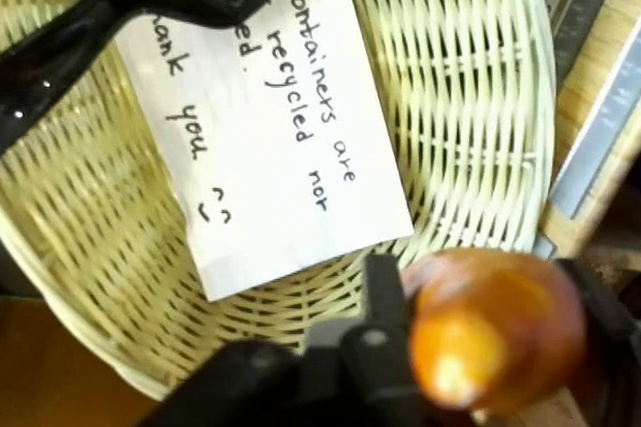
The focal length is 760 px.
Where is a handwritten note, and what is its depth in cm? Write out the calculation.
Pixel: (301, 229)
Endpoints: (158, 150), (373, 78)
Span in the image = √((373 − 158)² + (150 − 78)²) = 227 px
Actual span ≈ 8.0 cm
Depth = focal length × actual span ÷ span in the image = 760 × 8.0 ÷ 227 = 26.8 cm
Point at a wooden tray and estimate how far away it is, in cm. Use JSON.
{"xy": [606, 48], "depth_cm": 24.8}
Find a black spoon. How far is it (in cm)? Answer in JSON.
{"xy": [38, 72], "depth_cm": 19.6}
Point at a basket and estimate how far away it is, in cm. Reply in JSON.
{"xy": [472, 63], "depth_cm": 24.5}
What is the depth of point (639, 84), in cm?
23.2
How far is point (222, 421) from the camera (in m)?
0.104
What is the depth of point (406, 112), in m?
0.266
